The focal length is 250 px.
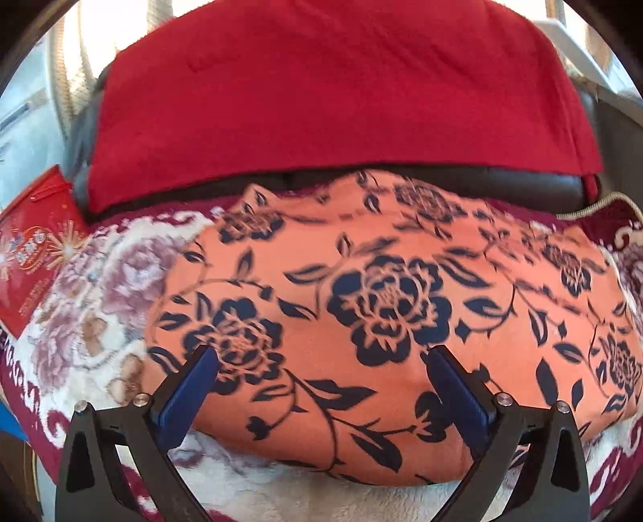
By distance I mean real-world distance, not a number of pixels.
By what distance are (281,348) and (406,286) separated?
0.08m

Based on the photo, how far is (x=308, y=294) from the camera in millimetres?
159

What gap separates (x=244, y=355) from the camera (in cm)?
14.2

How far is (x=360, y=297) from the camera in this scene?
14.8 centimetres

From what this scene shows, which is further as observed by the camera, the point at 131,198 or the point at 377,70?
the point at 131,198

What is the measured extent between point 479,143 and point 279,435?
1.418 feet

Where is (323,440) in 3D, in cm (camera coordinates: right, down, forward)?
(0.1, 7.8, 9.8)

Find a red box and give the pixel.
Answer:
(32, 257)

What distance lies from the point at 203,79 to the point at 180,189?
0.751 feet

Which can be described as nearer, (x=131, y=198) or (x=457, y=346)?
(x=457, y=346)

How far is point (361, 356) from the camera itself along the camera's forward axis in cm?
12.9

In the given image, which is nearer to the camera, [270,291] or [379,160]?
[270,291]

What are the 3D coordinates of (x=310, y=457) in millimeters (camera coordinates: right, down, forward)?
(-5, 87, 94)

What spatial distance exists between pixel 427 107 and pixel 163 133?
47.1cm

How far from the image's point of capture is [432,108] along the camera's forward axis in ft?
0.94

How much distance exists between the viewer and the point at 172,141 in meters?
0.35

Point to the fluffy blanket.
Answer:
(92,289)

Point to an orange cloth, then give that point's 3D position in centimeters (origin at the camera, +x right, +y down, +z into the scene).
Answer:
[381, 305], at (3.6, 1.8, 14.3)

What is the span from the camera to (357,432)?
9.9 centimetres

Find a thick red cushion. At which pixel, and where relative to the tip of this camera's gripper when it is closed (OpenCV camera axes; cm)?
(321, 100), offset (0.2, -31.1, 18.6)

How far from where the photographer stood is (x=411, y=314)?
0.450 feet
